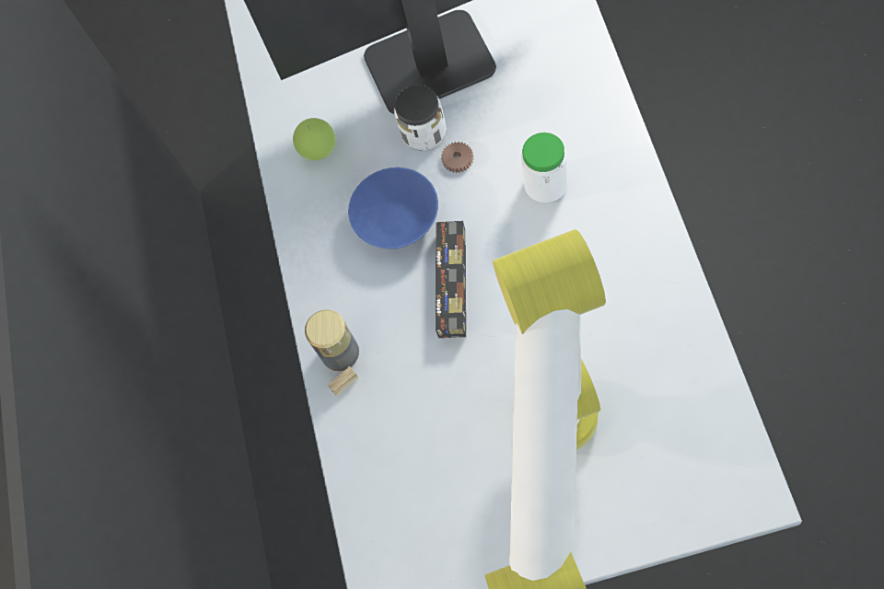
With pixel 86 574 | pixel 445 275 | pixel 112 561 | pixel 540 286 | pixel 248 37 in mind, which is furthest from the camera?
pixel 248 37

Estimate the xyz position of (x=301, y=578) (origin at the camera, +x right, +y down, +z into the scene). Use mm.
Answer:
(-338, 683, 2558)

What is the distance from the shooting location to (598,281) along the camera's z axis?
3.803ft

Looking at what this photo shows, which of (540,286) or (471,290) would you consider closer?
(540,286)

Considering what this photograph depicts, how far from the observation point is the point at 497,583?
117.9cm

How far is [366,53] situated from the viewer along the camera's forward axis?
2028mm

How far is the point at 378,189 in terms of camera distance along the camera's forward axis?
1.895 meters

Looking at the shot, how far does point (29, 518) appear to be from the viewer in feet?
4.656

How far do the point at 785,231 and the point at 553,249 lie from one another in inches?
69.05

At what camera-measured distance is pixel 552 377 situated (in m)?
1.166

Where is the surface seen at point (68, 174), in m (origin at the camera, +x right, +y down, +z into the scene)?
(-0.688, -0.222, 1.961)

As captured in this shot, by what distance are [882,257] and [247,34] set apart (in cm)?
166.1

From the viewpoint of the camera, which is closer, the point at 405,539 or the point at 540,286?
the point at 540,286

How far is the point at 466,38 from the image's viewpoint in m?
2.012

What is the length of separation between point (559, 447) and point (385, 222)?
31.89 inches

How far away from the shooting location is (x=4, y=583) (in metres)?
2.649

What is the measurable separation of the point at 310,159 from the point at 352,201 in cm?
13.3
